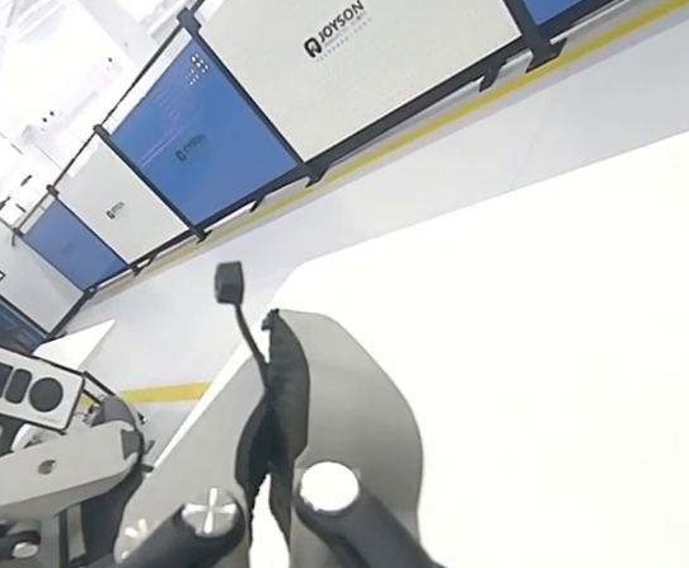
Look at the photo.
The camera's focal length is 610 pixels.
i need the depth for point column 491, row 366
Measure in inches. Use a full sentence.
The estimated depth of point column 491, row 366 from the camera is 16.0 in.
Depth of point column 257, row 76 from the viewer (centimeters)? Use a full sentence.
Point column 257, row 76 lies at roughly 304.2 cm from the camera.
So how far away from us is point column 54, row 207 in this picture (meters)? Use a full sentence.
The distance from the camera to point column 54, row 207 is 4.560 m.
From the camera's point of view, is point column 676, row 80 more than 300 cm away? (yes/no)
no
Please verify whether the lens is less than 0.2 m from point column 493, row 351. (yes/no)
no
